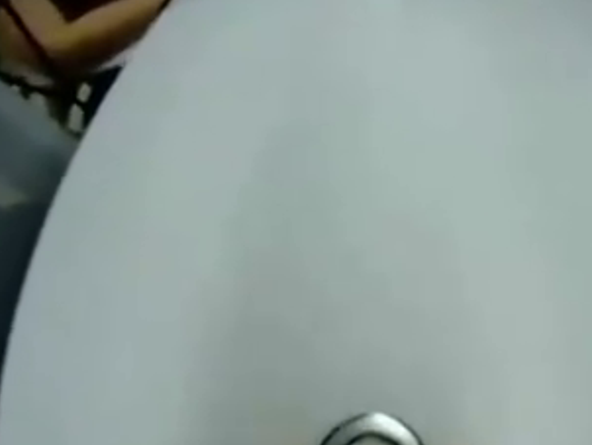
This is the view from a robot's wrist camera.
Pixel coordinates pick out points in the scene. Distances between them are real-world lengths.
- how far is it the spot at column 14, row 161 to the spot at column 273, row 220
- Estimated: 16.4 cm.
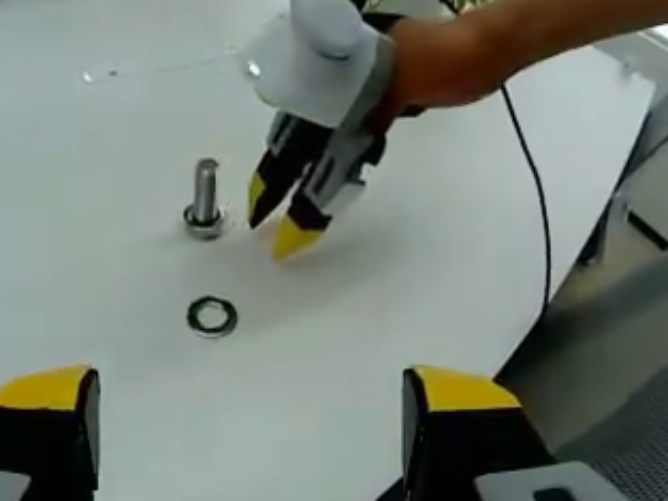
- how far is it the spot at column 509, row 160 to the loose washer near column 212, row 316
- Estimated: 46.2 cm.
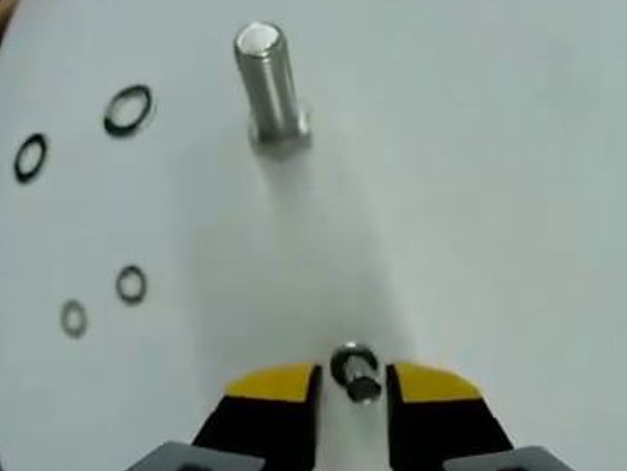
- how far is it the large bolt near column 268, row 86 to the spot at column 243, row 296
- Estimated: 8.8 cm.
